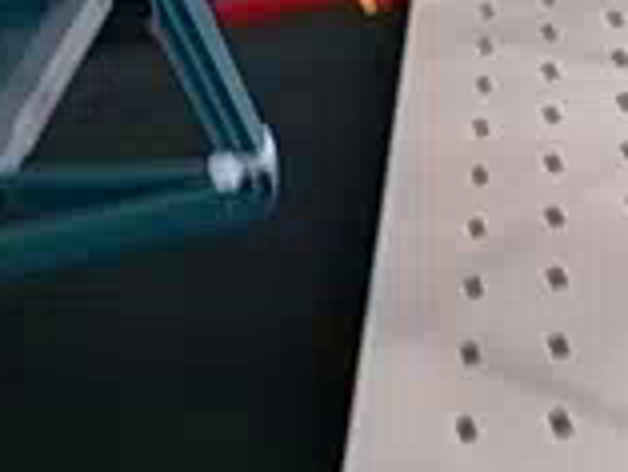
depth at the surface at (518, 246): 31.1 cm
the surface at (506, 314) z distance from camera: 29.2 cm
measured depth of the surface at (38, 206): 28.8 cm
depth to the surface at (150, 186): 26.0 cm
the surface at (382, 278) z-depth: 32.3 cm
